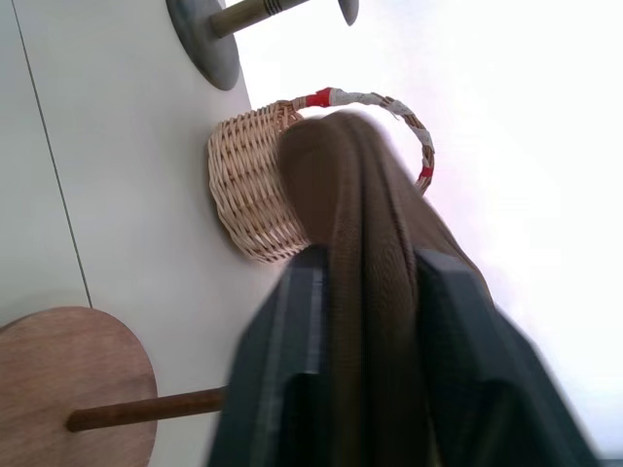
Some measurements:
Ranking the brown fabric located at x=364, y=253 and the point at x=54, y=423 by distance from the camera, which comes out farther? the point at x=54, y=423
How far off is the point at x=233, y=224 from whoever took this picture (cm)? 42.7 centimeters
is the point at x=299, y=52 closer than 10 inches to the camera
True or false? false
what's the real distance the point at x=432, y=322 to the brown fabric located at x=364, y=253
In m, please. 0.019 meters
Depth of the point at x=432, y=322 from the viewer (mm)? 67 millimeters
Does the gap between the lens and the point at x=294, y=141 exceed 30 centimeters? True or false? false
